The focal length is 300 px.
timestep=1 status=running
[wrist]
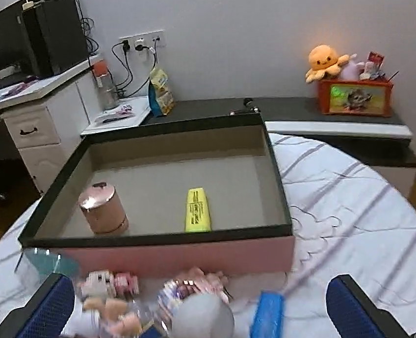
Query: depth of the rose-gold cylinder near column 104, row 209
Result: It's roughly 31.1 cm from the lens.
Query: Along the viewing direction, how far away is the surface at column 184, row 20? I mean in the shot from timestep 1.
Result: The depth is 133.5 cm.
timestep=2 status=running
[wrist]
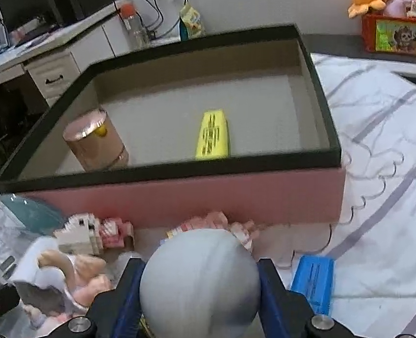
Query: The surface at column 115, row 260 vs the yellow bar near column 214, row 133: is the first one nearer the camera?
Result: yep
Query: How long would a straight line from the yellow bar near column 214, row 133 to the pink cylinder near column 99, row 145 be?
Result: I'd say 10.0 cm.
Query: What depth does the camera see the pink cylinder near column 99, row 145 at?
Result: Maybe 25.1 cm.
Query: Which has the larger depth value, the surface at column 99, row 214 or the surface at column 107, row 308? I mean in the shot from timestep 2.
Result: The surface at column 99, row 214 is further.
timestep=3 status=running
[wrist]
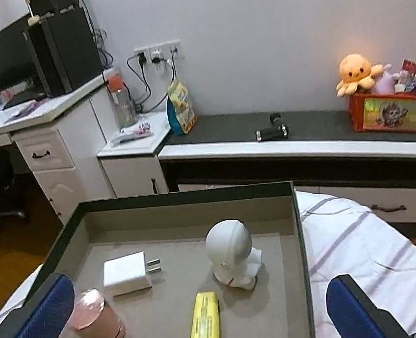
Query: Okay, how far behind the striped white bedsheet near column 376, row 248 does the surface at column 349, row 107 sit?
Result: The surface at column 349, row 107 is 89.8 cm farther back.
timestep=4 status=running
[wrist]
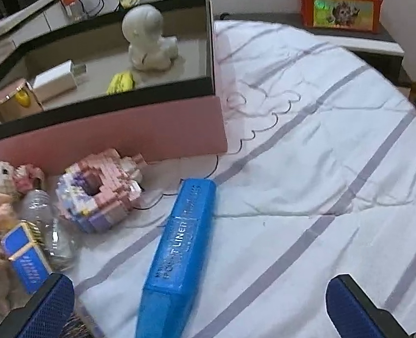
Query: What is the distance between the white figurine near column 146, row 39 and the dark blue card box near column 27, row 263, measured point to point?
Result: That's roughly 23.2 cm.
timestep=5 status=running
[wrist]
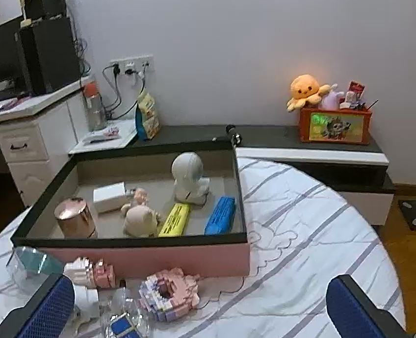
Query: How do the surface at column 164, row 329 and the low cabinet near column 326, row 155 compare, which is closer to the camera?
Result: The surface at column 164, row 329.
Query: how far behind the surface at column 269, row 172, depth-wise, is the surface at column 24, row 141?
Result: About 70.0 cm.
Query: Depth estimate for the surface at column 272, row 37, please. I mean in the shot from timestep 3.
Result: The depth is 119.4 cm.
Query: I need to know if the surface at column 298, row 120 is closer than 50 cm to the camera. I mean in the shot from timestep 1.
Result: nope
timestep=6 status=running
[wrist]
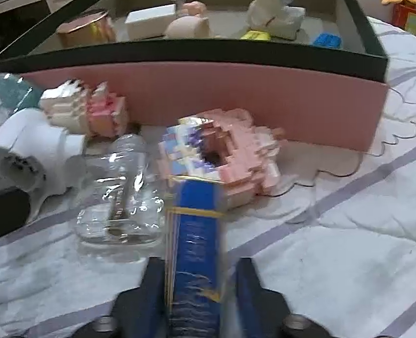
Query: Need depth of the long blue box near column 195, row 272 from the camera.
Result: Estimated at 10.3 cm.
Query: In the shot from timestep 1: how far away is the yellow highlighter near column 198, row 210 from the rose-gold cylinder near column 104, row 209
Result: It's about 10.4 cm.
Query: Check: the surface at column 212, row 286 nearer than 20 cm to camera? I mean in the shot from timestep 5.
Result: nope
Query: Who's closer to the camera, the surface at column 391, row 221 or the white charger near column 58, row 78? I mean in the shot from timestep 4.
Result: I'd say the surface at column 391, row 221.
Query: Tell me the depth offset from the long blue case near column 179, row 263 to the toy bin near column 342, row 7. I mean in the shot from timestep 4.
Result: By about 84.0 cm.
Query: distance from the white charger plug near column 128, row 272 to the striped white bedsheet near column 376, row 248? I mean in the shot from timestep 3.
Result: Looks like 27.4 cm.
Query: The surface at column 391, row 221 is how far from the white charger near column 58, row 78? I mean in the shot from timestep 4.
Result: Just about 34.1 cm.
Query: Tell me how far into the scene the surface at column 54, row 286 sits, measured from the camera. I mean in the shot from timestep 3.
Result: It's about 9.1 cm away.
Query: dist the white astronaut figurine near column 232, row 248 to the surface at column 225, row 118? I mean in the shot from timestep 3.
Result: About 117.5 cm apart.
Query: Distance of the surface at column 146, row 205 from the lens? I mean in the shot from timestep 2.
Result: Close to 20.1 cm.
